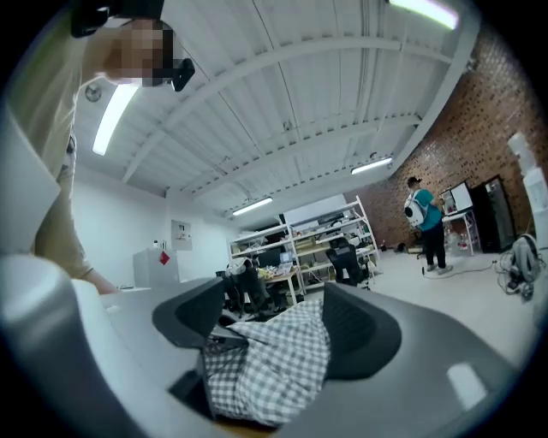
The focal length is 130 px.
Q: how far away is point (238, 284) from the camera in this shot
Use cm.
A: 159.5
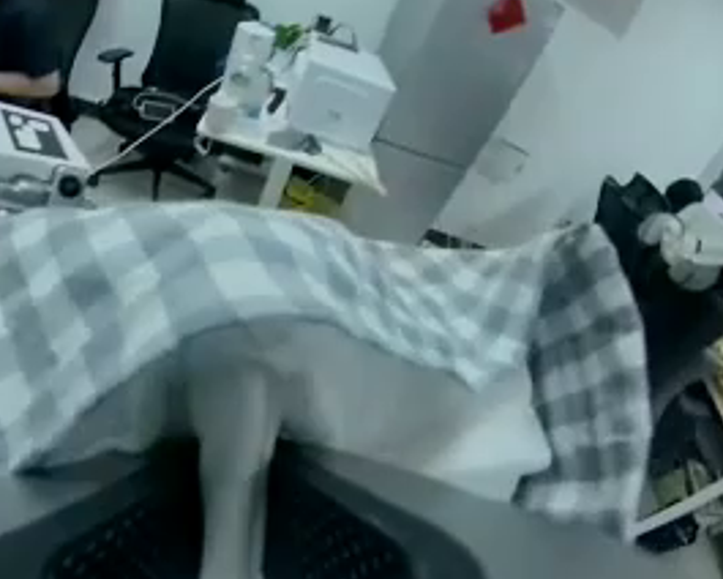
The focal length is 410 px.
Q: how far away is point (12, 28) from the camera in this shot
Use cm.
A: 64.2
